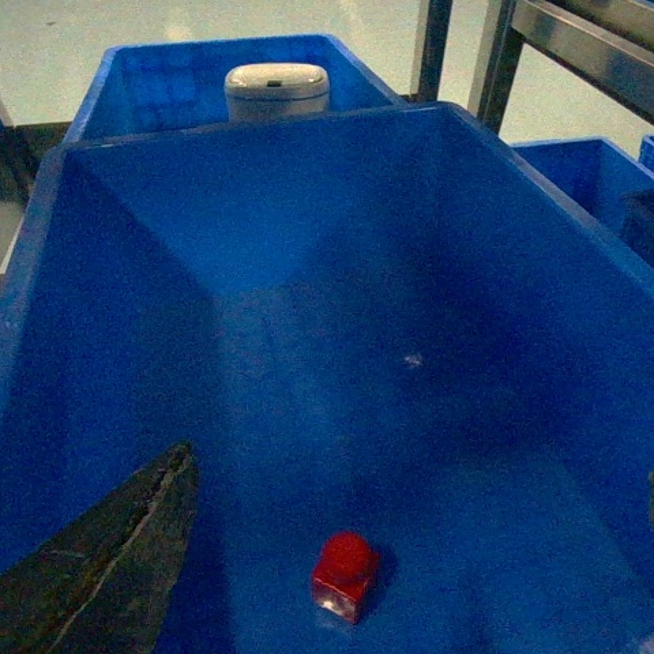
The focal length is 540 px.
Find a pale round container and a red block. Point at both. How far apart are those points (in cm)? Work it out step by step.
Pale round container: at (278, 91), depth ≈ 68.1 cm
Red block: at (342, 574), depth ≈ 30.1 cm
Gap in the image plane ≈ 45.5 cm
Depth gap = 68.1 - 30.1 = 38.0 cm
Straight-line distance = √(gap in the image plane² + depth gap²) = √(45.5² + 38.0²) = 59.3 cm
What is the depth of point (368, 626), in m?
0.324
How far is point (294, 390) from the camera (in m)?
0.468
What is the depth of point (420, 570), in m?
0.350
